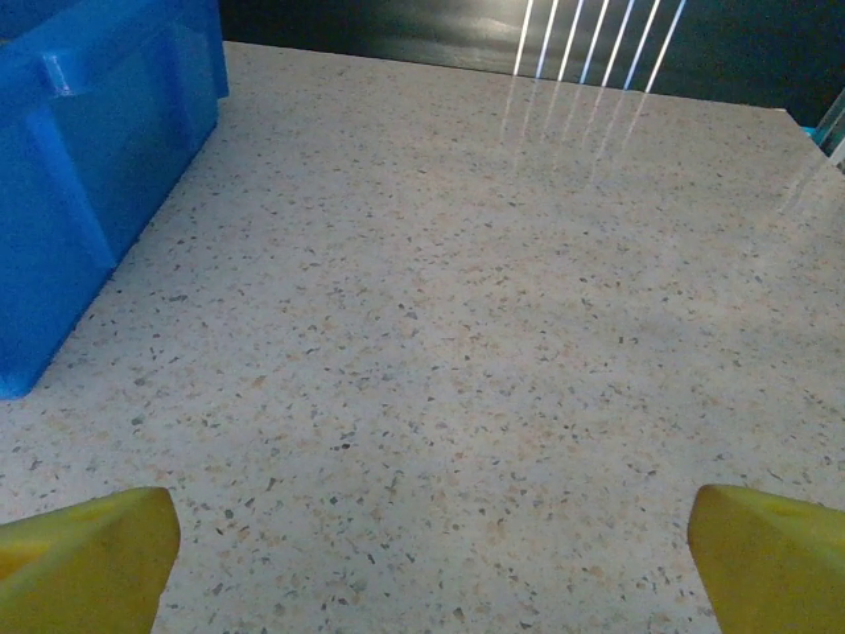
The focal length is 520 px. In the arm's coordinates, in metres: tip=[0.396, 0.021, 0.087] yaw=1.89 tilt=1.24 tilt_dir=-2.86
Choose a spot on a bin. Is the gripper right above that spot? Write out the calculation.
Bin: at (93, 145)
Going straight down, the gripper lands at: (401, 628)
Error right in the picture ≈ -0.124 m
Error up in the picture ≈ 0.137 m
Picture right, in the arm's axes = (cos(yaw), sin(yaw)) = (cos(1.89), sin(1.89)) = (-0.314, 0.949)
Picture up, in the arm's axes = (-sin(yaw), cos(yaw)) = (-0.949, -0.314)
Move = error right · picture right + error up · picture up = -0.124 · (-0.314, 0.949) + 0.137 · (-0.949, -0.314) = (-0.091, -0.161) m
New position = tip + move = (0.396, 0.021) + (-0.091, -0.161) = (0.305, -0.140) m
Distance to move = √((-0.091)² + (-0.161)²) = 0.185 m
Lined up (within 0.02 m)? 0.185 ≥ 0.02, so no
